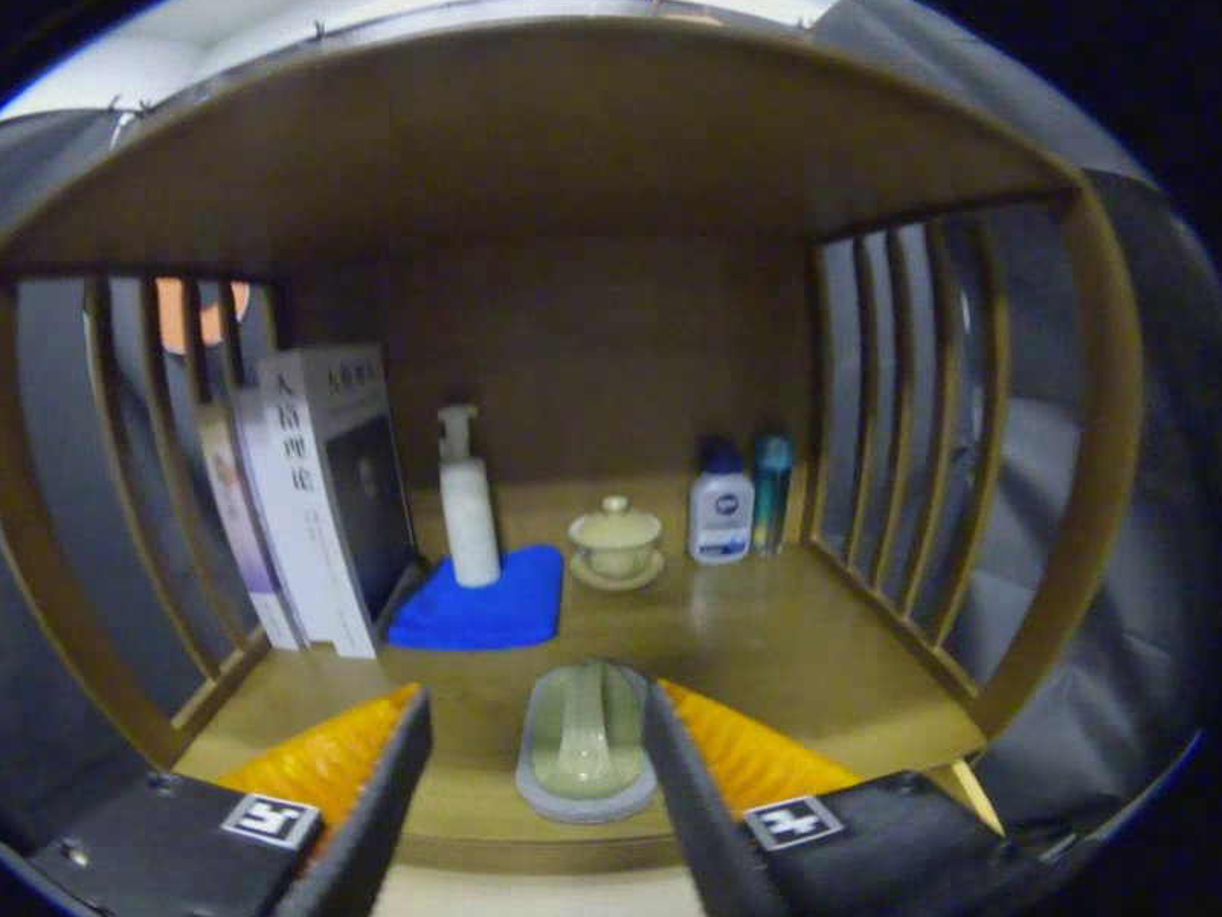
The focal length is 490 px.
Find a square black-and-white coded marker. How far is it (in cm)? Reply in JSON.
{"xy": [789, 823], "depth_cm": 5.7}
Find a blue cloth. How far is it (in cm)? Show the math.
Location: (498, 617)
Opposite edges: (408, 602), (558, 596)
Apparent size = sqrt((558 - 408)**2 + (602 - 596)**2) = 150 px
Actual size ~ 12.9 cm
Depth = focal length * actual size / apparent size = 490 * 12.9 / 150 = 42.1 cm
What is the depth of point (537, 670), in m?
0.340
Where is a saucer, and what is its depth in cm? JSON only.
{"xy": [586, 574], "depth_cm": 45.3}
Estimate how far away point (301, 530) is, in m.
0.319
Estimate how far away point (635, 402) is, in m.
0.448
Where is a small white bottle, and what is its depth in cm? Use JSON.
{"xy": [722, 490], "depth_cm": 44.1}
